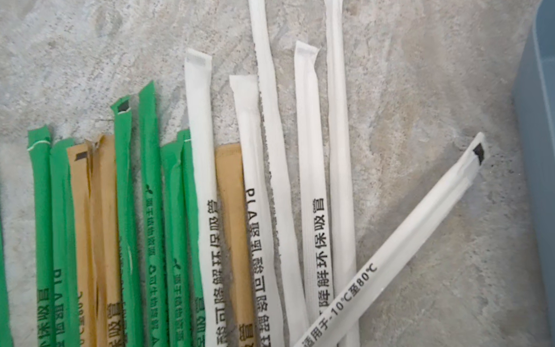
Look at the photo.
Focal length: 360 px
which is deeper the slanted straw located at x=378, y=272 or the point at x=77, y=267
point at x=77, y=267
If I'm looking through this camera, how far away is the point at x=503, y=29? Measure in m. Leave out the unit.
0.165
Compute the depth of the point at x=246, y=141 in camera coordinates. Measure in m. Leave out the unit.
0.179
